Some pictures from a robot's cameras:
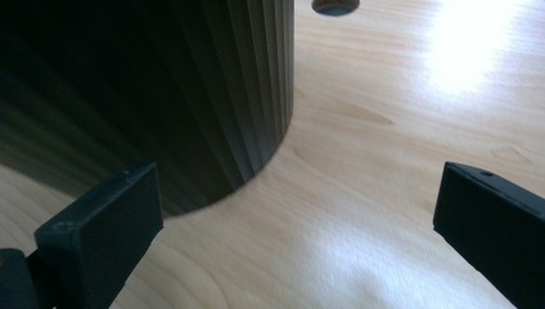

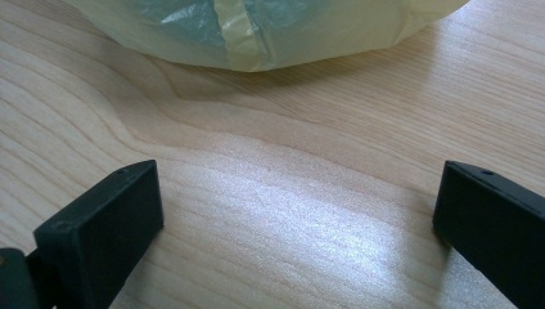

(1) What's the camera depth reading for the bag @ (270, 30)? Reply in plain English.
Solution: The depth is 10.6 cm.
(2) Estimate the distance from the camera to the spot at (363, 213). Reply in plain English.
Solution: 10.2 cm.
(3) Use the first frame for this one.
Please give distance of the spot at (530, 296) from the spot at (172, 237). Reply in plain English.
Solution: That's roughly 17.3 cm.
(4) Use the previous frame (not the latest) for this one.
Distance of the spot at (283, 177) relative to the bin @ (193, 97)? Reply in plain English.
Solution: Roughly 10.8 cm in a straight line.
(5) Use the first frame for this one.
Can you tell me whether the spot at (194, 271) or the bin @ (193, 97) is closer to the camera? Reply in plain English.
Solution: Pretty sure it's the bin @ (193, 97).
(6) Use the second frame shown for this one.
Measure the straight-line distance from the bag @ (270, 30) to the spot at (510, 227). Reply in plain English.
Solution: It comes to 9.5 cm.
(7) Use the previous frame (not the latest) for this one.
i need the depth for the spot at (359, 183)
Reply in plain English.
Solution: Roughly 18.5 cm.
